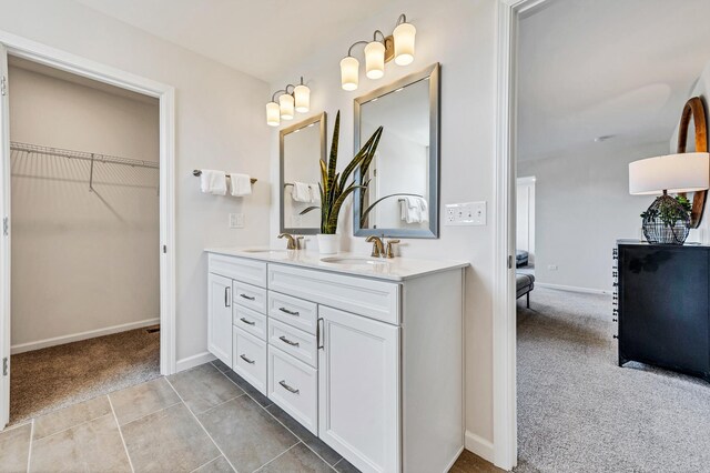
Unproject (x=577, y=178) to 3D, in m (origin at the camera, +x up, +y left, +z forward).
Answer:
(0.99, -3.78, 5.00)

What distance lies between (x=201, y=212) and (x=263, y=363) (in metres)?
1.28

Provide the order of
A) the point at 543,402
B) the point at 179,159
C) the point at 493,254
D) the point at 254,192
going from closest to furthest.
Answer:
the point at 493,254 → the point at 543,402 → the point at 179,159 → the point at 254,192

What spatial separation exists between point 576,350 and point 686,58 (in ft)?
8.19

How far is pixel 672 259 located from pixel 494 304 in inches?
69.2

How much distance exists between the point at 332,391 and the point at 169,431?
3.07ft

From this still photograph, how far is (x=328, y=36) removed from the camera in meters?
2.02

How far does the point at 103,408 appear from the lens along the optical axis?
66.5 inches

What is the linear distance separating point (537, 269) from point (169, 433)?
5919 millimetres

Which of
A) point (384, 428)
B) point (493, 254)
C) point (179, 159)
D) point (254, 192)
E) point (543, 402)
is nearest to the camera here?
point (384, 428)

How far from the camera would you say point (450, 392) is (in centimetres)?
130

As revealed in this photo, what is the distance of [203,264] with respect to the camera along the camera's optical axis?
229 centimetres

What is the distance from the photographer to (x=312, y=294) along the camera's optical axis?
1362 mm

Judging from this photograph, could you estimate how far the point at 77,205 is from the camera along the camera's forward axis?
2.65 meters

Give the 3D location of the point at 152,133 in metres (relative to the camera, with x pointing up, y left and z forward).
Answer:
(1.07, 2.10, 3.05)

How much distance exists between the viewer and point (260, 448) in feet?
4.56

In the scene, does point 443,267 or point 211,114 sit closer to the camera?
point 443,267

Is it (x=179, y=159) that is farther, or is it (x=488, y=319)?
(x=179, y=159)

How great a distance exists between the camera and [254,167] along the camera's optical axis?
257cm

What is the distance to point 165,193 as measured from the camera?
2.10m

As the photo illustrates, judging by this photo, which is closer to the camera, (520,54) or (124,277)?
(520,54)

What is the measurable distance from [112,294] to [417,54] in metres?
3.34

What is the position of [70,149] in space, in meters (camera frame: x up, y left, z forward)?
(0.77, 2.53, 2.61)
